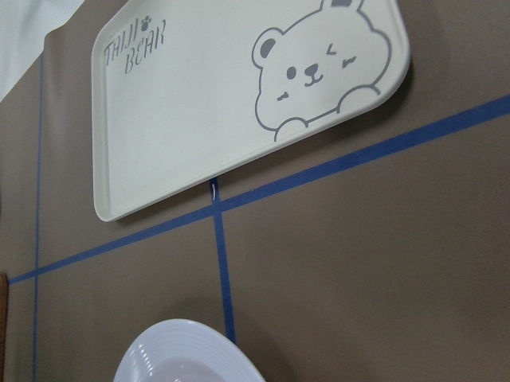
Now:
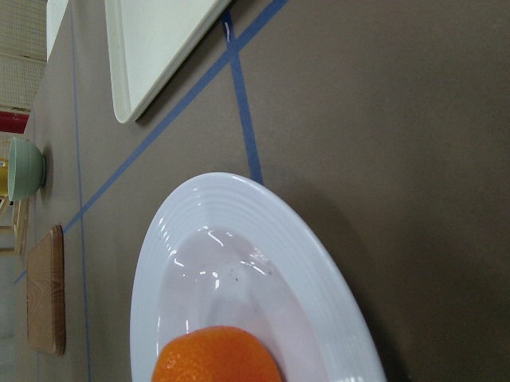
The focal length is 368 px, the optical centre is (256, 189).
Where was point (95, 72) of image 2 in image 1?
[68, 148]
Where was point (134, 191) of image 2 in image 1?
[105, 279]
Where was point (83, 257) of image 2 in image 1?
[34, 317]
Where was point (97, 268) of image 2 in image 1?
[52, 334]
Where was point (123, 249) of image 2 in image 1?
[86, 327]
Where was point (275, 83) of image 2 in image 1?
[249, 252]
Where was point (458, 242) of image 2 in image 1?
out of view
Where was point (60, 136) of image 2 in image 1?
[15, 186]
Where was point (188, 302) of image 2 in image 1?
out of view
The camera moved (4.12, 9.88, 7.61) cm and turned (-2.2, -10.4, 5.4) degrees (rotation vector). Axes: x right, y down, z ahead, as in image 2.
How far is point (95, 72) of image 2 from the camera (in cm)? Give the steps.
Match in image 1: (68, 148)
Lens distortion: small
Corrected for the turn = (68, 148) rotated by (2.2, 10.4, -5.4) degrees = (142, 151)
Shift in y = 151 - 72 = 79 px
Pixels from centre = 151 - 189 = -38 px
Depth = (focal length · move down - pixels from centre · move ahead) / shift = (368 · 9.88 - (-38) · 7.61) / 79 = (3635.84 - (-289.18)) / 79 = 3925.02 / 79 = 49.7 cm
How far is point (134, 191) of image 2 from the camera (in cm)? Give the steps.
Match in image 1: (105, 279)
Lens distortion: small
Corrected for the turn = (105, 279) rotated by (2.2, 10.4, -5.4) degrees = (187, 270)
Shift in y = 270 - 191 = 79 px
Pixels from centre = 270 - 189 = 81 px
Depth = (focal length · move down - pixels from centre · move ahead) / shift = (368 · 9.88 - 81 · 7.61) / 79 = (3635.84 - 616.41) / 79 = 3019.43 / 79 = 38.2 cm
